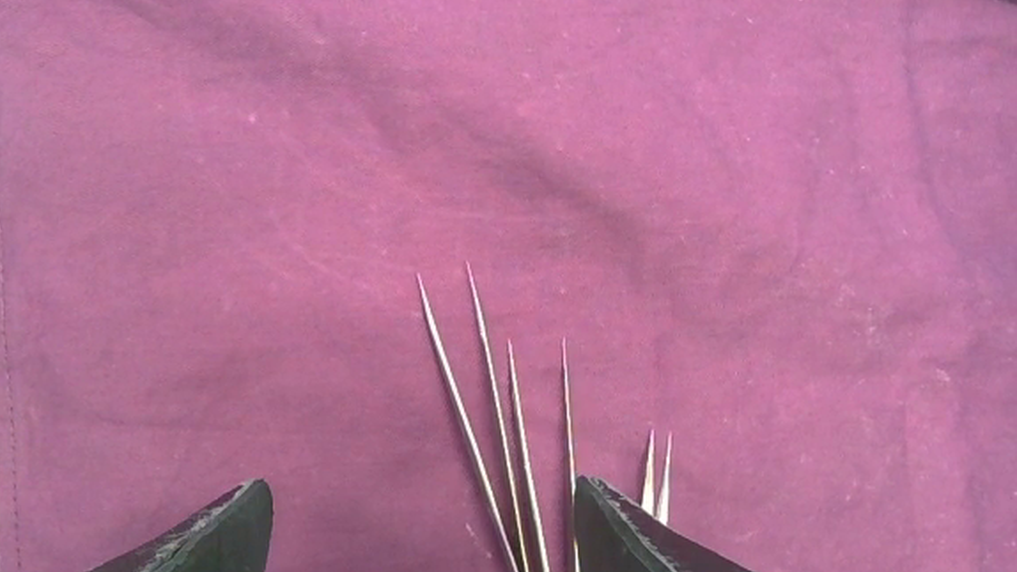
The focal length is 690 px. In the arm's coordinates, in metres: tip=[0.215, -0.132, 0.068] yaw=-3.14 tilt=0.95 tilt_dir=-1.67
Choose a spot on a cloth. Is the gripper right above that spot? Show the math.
Cloth: at (723, 172)
Spot straight below the gripper: (401, 480)
Offset right in the image ≈ 0.104 m
Offset up in the image ≈ 0.101 m
Image right, in the arm's axes = (cos(yaw), sin(yaw)) = (cos(-3.14), sin(-3.14)) = (-1.000, -0.002)
Image up, in the arm's axes = (-sin(yaw), cos(yaw)) = (0.002, -1.000)
Move = offset right × image right + offset up × image up = 0.104 × (-1.000, -0.002) + 0.101 × (0.002, -1.000) = (-0.104, -0.101) m
Target = tip + move = (0.215, -0.132) + (-0.104, -0.101) = (0.111, -0.233) m
Length of the move = √((-0.104)² + (-0.101)²) = 0.145 m
Lined up (within 0.02 m)? 0.145 ≥ 0.02, so no
